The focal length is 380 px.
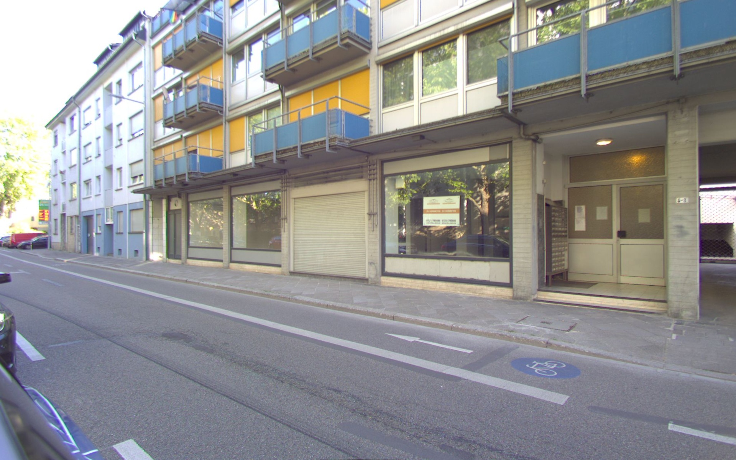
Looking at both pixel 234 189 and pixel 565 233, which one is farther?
pixel 234 189

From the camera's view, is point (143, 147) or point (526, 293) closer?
point (526, 293)

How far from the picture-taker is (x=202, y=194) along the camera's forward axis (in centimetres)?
1733

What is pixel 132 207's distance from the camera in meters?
23.1

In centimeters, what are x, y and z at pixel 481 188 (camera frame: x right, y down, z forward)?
(469, -155, 1507)

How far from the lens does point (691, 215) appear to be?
20.1 feet

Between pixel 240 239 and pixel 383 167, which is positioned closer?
pixel 383 167

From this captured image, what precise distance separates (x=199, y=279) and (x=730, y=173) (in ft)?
52.9

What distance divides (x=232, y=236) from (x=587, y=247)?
12.7 m

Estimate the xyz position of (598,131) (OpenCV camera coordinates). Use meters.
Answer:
(4.63, -1.85, 7.50)

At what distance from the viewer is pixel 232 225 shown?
15.9m

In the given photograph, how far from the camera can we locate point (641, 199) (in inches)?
338

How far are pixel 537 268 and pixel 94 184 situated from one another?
31.8 metres

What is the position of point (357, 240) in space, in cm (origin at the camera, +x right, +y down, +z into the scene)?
(-14, 33, 1105)

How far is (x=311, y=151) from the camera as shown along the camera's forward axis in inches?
405

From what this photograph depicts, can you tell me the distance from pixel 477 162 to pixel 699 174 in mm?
3818

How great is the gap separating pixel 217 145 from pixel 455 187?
10188mm

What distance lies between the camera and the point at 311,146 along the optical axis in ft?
33.7

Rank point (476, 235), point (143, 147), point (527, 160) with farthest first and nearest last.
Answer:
point (143, 147), point (476, 235), point (527, 160)

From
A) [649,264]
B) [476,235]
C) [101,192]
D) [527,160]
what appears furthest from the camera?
[101,192]

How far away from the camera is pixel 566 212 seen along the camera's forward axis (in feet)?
31.3

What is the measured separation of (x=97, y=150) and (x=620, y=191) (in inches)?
1294

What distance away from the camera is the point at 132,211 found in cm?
2359
